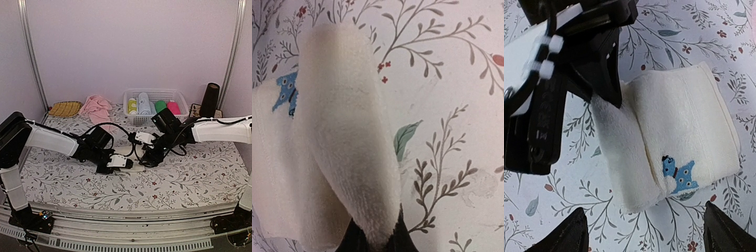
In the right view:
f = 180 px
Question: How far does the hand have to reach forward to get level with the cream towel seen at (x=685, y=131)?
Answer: approx. 10.5 cm

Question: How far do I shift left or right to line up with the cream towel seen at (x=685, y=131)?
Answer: right by 4.4 cm

